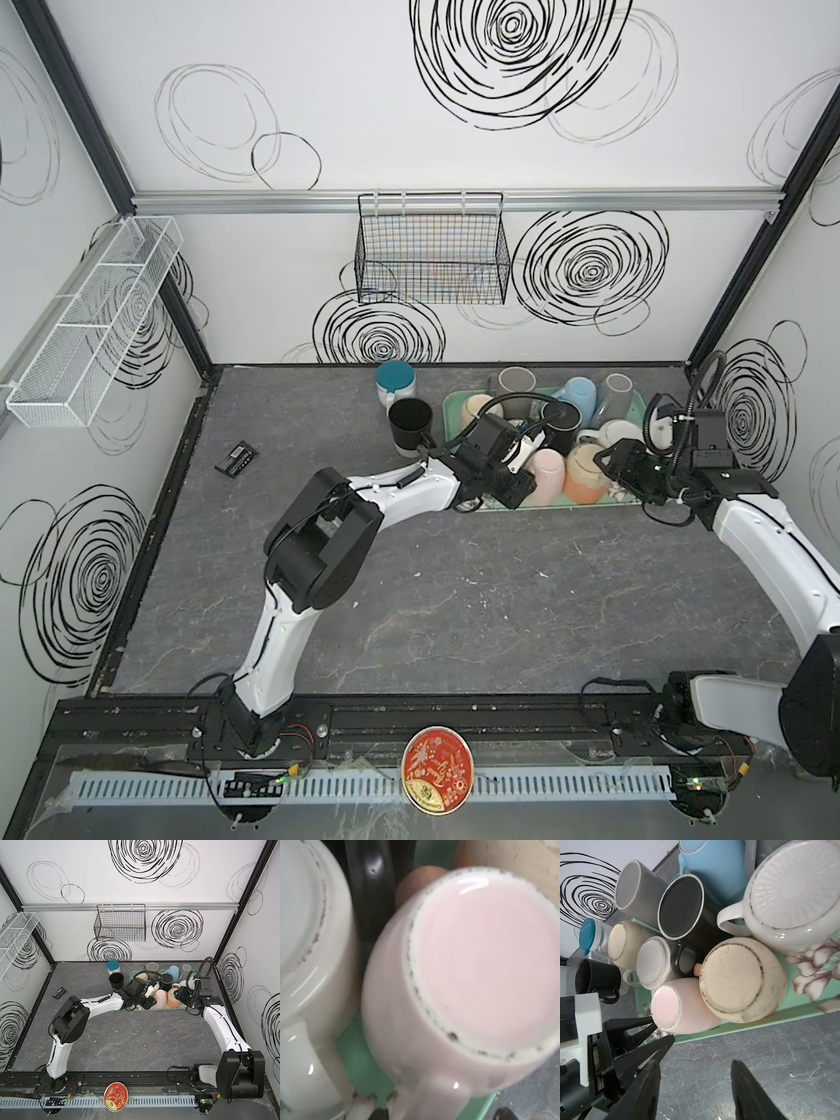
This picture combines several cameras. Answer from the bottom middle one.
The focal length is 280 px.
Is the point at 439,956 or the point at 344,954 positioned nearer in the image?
the point at 439,956

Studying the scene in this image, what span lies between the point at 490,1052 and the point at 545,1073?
0.13 metres

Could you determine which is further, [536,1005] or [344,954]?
[344,954]

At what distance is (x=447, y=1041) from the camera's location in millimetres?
66

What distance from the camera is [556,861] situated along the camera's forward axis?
3.81 inches

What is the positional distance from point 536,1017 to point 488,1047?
0.051 ft

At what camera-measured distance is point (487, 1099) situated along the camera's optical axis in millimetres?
149

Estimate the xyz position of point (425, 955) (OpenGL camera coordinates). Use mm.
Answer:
(2, 6, -71)

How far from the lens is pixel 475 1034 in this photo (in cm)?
6.7

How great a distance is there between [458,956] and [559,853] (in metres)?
0.06

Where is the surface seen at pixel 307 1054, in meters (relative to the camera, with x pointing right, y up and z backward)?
(-0.036, -0.023, -0.096)

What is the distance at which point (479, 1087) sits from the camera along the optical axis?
0.07 metres

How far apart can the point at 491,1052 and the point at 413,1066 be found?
0.02 m

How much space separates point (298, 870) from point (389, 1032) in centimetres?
6.1

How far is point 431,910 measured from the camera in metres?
0.07

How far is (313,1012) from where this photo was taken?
0.318 ft

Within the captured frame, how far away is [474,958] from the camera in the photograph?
0.07m

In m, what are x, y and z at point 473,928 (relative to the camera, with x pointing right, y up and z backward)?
(0.015, 0.013, -0.075)

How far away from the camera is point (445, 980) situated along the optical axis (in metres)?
0.07

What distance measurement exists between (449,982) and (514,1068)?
0.084ft

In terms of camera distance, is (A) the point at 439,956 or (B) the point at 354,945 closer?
(A) the point at 439,956
